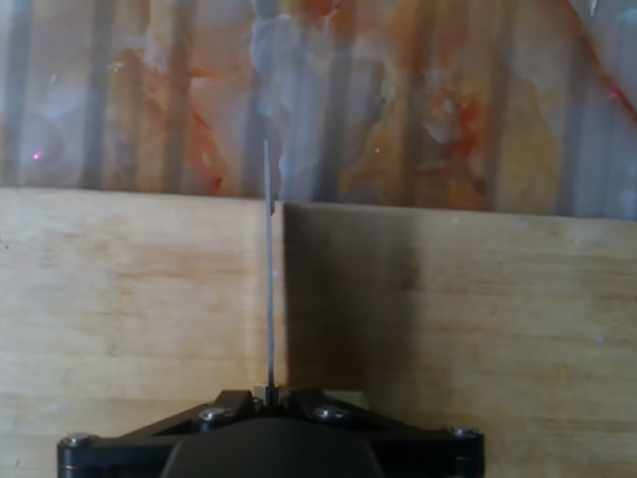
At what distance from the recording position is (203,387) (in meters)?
0.285

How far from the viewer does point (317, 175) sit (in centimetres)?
30.2

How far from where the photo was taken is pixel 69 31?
11.39 inches

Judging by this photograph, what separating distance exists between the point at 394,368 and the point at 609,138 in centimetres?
15.9

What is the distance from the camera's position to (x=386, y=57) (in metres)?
0.302

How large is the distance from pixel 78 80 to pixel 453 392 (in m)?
0.238

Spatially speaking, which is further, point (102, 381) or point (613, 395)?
point (613, 395)

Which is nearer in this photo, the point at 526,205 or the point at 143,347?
the point at 143,347

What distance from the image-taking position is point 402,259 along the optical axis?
0.290 metres

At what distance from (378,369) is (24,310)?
0.171 m

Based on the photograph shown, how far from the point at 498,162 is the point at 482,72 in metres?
0.046

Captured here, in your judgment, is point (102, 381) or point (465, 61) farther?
point (465, 61)

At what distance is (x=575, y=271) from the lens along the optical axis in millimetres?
297

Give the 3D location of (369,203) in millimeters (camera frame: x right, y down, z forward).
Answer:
(26, -18, 305)

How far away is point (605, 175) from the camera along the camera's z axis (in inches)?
12.36

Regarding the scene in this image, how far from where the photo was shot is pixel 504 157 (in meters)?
0.309

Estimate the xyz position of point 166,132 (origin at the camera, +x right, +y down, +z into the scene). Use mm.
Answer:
(-76, -53, 295)

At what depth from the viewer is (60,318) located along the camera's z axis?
27.8 cm

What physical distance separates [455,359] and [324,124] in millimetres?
132

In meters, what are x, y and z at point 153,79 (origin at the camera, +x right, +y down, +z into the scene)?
(-0.082, -0.080, 0.294)
